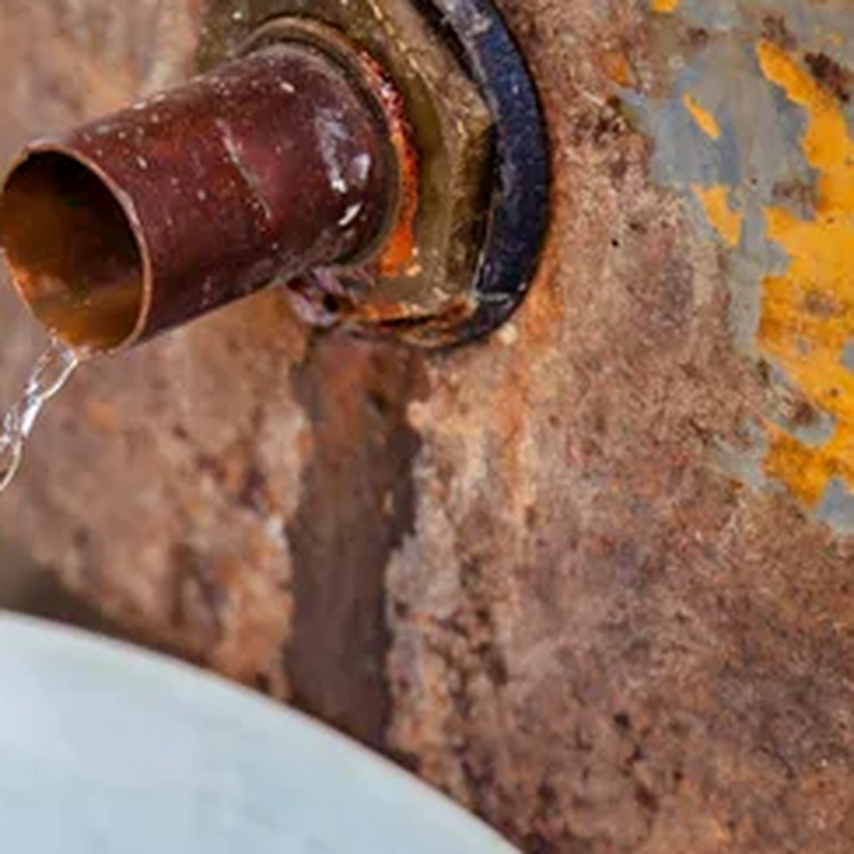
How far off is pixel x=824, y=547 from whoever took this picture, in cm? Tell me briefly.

The scene depth at pixel x=824, y=547 is 46.3 cm.

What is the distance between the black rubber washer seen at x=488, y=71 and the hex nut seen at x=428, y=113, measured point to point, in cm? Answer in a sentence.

A straight line from the black rubber washer seen at x=488, y=71 to the hex nut seen at x=428, y=113 would be 1.1 cm long.

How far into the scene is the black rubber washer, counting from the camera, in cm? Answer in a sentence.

The scene depth at the black rubber washer is 47.1 cm.

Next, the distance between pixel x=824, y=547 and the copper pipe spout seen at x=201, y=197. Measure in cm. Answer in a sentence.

Pixel x=824, y=547 and the copper pipe spout seen at x=201, y=197 sit about 9.1 cm from each other.

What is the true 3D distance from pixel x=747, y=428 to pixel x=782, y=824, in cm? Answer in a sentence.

The vector from pixel x=747, y=428 to pixel x=782, y=824 has a length of 5.8 cm.

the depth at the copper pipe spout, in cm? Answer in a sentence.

The estimated depth of the copper pipe spout from the camera is 46.8 cm.

